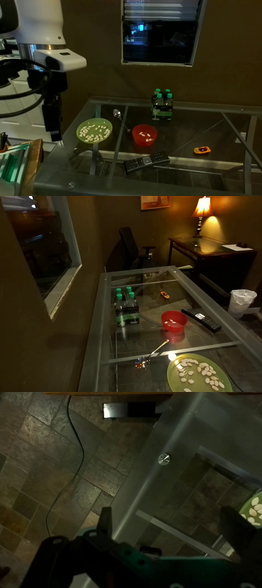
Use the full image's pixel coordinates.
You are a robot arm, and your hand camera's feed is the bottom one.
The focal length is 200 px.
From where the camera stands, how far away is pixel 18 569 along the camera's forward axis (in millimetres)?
1527

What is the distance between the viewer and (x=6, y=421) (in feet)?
4.007

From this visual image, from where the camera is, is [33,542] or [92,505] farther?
[33,542]

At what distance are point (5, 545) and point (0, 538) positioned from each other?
0.061 metres

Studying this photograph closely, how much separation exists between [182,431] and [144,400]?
69.8 cm

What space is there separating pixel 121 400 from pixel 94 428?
0.223 metres

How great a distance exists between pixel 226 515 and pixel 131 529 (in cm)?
35.3

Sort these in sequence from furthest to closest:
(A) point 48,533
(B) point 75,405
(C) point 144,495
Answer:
(A) point 48,533
(B) point 75,405
(C) point 144,495

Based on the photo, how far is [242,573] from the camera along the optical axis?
76mm

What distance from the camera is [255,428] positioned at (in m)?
0.400

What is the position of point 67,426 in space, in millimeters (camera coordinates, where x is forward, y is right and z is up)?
(1194, -380, 381)

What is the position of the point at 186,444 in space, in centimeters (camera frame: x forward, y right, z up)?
(41.8, 11.4, 9.4)

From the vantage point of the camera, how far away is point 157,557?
0.446 meters

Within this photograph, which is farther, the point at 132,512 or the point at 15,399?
the point at 15,399

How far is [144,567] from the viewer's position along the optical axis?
8.2 centimetres

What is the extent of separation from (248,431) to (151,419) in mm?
789

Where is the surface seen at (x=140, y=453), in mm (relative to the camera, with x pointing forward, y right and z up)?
(430, 20, 78)

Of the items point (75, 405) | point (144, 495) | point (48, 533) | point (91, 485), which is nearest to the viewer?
point (144, 495)

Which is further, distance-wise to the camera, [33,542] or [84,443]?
[33,542]

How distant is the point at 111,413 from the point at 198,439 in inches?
27.68

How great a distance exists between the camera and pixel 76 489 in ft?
4.245

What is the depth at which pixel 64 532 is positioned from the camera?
4.583ft

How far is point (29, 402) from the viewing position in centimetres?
117.7
